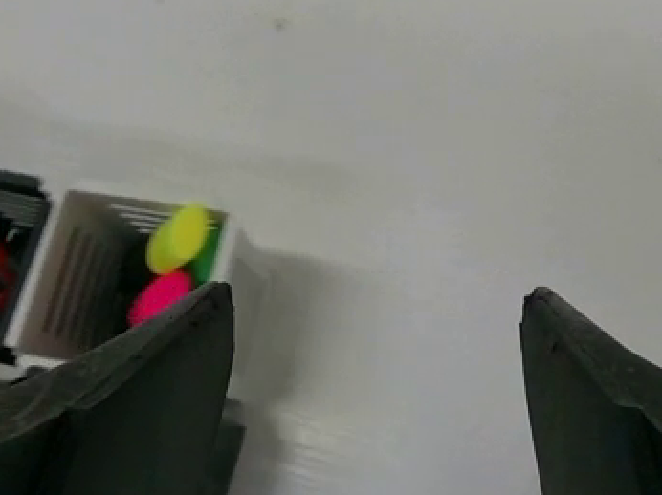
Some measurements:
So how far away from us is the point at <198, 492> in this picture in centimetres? Roughly 13.2 cm.
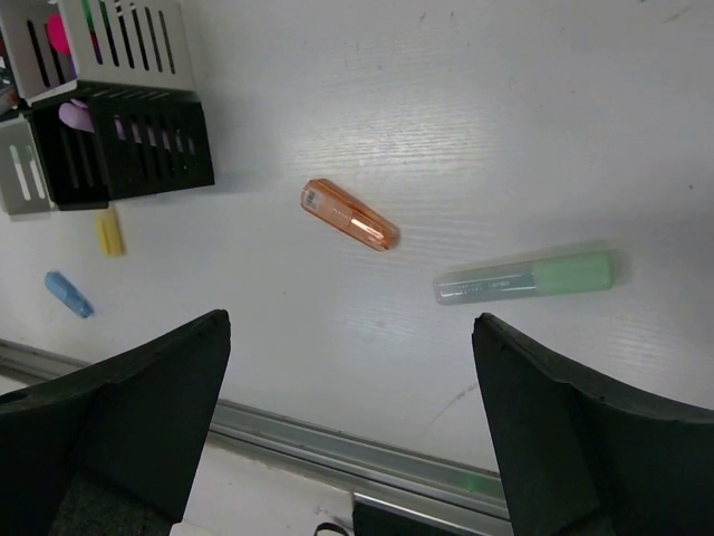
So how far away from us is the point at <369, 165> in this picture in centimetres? Roughly 33.6 cm.
